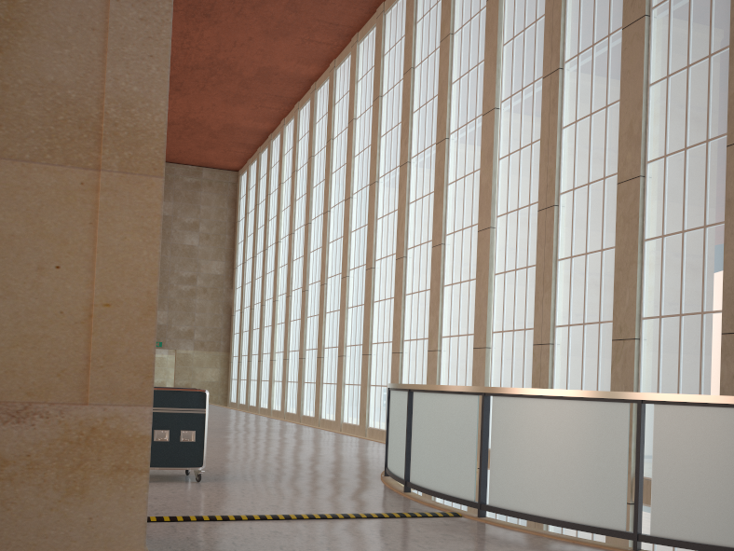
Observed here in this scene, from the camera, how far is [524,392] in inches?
403

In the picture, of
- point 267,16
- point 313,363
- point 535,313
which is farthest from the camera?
point 313,363

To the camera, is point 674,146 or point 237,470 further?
point 674,146

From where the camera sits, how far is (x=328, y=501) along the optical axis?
11.8 meters

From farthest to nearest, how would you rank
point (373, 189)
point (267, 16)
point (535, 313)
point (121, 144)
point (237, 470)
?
point (267, 16) > point (373, 189) > point (535, 313) > point (237, 470) > point (121, 144)

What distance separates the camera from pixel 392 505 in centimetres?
1163

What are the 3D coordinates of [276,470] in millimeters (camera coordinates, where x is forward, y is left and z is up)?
(15678, 1760, -3761)

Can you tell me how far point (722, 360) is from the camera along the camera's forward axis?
1510cm

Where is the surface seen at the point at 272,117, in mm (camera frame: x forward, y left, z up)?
(50084, 5604, 9316)

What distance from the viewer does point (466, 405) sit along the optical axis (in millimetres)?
11323

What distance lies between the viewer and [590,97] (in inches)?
801

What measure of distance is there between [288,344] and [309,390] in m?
4.96

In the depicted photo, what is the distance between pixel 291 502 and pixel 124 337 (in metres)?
5.09

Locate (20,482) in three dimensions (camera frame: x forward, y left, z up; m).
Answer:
(6.88, 2.94, -1.75)

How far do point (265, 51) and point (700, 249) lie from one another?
94.0 feet

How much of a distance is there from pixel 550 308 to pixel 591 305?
157 centimetres

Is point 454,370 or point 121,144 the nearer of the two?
point 121,144

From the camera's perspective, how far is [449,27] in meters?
28.3

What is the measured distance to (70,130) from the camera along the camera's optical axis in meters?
7.39

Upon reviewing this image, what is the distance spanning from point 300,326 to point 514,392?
109 ft

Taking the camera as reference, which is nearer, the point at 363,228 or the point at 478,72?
the point at 478,72

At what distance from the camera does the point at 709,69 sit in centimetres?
1651

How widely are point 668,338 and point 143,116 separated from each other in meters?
12.6
